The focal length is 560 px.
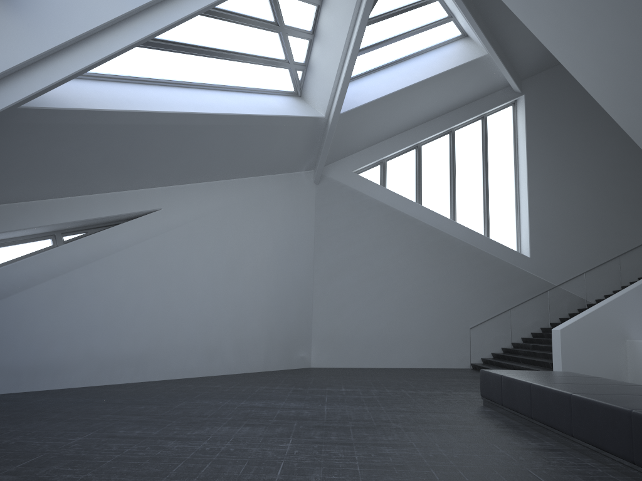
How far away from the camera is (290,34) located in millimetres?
13582

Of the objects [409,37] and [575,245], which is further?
[575,245]

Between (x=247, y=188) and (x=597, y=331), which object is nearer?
(x=597, y=331)

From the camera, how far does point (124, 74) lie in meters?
10.9

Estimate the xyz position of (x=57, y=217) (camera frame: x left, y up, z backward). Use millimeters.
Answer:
(4826, 430, -10178)

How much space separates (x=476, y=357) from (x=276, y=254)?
752 cm

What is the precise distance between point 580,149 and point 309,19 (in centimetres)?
1177

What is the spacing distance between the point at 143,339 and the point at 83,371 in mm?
1429

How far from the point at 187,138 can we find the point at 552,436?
8.91m

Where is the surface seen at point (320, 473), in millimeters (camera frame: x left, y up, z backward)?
(8, -1920, -4583)

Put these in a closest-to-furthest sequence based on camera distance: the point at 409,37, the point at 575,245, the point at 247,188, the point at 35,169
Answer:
the point at 35,169 < the point at 247,188 < the point at 409,37 < the point at 575,245

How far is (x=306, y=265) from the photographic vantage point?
16572mm

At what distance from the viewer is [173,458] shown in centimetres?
497

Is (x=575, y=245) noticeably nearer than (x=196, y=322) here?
No

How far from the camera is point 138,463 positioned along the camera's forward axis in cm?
474

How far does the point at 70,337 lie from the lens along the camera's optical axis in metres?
9.99

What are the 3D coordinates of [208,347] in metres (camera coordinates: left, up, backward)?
(2.61, -2.49, -12.90)

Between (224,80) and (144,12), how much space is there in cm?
434

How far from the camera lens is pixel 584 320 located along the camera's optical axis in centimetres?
1142

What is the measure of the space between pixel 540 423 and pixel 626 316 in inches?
261

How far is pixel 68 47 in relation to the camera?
829 centimetres

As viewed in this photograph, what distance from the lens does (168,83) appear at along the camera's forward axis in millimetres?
11775

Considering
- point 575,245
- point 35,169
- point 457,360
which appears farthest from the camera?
point 575,245
